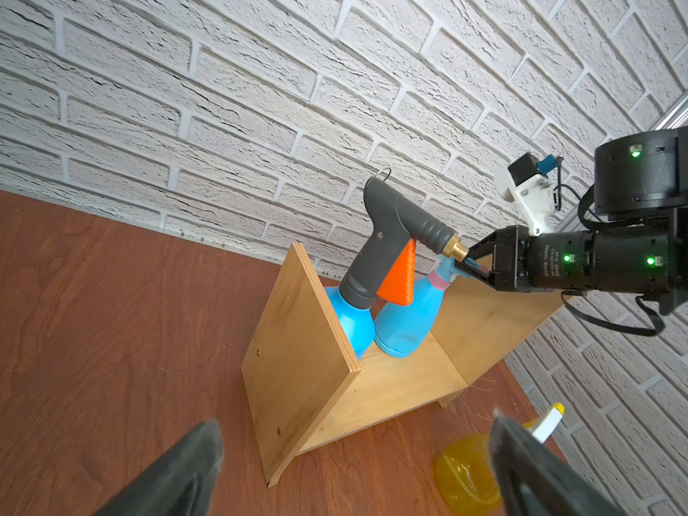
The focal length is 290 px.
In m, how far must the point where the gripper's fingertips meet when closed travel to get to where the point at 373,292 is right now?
0.209

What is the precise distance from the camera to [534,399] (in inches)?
29.62

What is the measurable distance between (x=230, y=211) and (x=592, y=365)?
874mm

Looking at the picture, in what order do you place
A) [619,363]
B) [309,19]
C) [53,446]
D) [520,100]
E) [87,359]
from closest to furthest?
[53,446] → [87,359] → [309,19] → [520,100] → [619,363]

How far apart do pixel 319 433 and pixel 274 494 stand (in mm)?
86

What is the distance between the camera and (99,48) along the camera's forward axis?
1.328 ft

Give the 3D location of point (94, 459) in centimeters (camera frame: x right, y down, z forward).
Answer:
(-24.2, 18.5, 28.9)

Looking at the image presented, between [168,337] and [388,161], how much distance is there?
457mm

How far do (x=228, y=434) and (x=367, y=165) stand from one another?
461 millimetres

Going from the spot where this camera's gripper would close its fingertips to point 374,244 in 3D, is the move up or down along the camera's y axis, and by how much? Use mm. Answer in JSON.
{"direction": "up", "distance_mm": 65}

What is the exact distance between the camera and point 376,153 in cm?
55.1

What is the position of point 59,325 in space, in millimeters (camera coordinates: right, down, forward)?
(-341, 76, 362)

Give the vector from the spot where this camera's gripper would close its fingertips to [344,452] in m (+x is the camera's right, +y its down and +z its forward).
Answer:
(-0.004, 0.202, 0.305)

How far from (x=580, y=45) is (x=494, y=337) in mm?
490

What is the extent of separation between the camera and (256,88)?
1.502 feet

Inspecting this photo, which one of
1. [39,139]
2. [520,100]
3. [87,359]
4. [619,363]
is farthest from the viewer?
[619,363]

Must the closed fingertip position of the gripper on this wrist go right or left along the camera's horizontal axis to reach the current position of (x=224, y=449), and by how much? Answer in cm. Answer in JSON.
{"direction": "left", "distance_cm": 14.4}

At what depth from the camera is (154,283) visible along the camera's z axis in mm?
461

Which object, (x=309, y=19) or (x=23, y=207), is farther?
(x=23, y=207)

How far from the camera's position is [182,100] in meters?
0.453

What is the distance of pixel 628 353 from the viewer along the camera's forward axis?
0.594m

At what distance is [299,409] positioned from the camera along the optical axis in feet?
0.927

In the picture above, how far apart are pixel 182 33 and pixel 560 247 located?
525 millimetres

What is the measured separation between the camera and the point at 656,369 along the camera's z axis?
549mm

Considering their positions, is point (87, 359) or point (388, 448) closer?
point (87, 359)

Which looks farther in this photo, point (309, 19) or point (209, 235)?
point (209, 235)

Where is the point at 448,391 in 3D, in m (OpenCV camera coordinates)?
(0.175, 0.209, 0.470)
